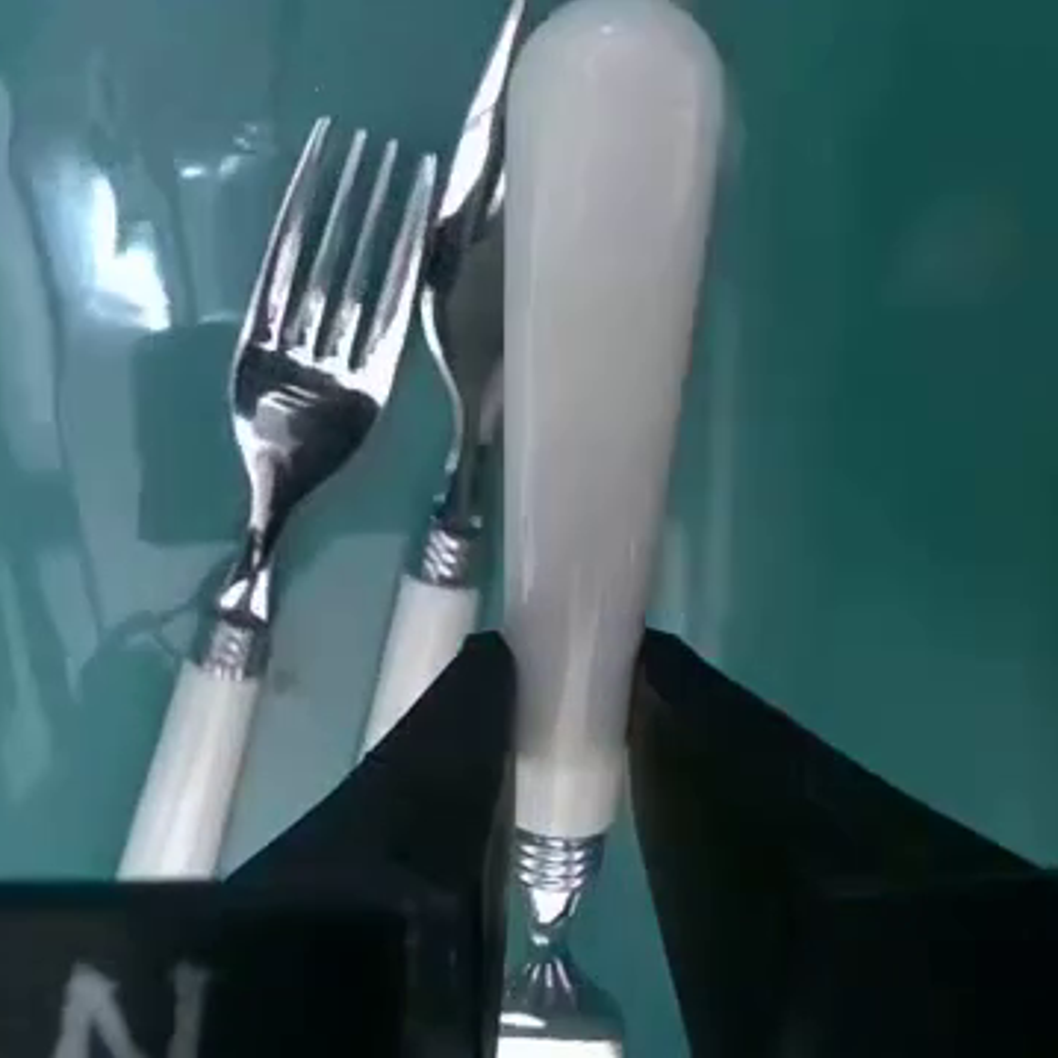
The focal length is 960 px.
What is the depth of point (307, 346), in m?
0.144
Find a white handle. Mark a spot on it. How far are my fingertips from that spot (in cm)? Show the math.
Where the fingertips would meet: pixel (590, 682), depth ≈ 10.9 cm
White handle: pixel (172, 847), depth ≈ 15.7 cm
Forward = object depth − fingertip depth = 15.7 − 10.9 = 4.8 cm
Right of the fingertips ≈ -6.4 cm
Down from the fingertips ≈ 3.6 cm
Straight-line distance = √(forward² + right² + down²) = √(4.8² + (-6.4)² + 3.6²) = 8.8 cm
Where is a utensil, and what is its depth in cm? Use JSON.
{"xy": [316, 355], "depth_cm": 14.5}
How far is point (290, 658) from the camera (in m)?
0.161
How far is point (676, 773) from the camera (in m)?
0.084
